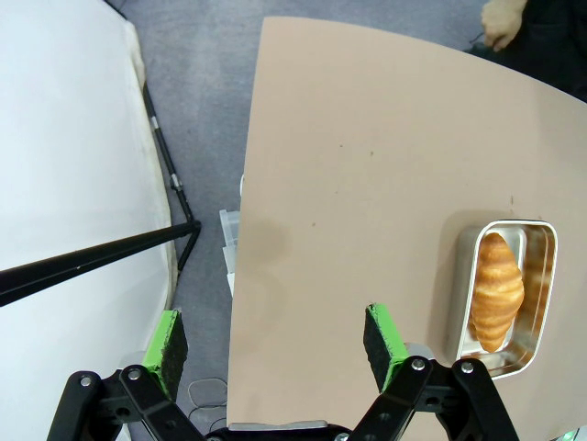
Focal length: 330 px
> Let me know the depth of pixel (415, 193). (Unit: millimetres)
338 millimetres
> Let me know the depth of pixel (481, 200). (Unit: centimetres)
34.2 centimetres
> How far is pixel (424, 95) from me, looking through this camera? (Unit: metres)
0.328 metres
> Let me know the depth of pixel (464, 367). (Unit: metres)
0.092 metres
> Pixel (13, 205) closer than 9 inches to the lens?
No
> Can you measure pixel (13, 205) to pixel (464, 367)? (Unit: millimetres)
726 millimetres
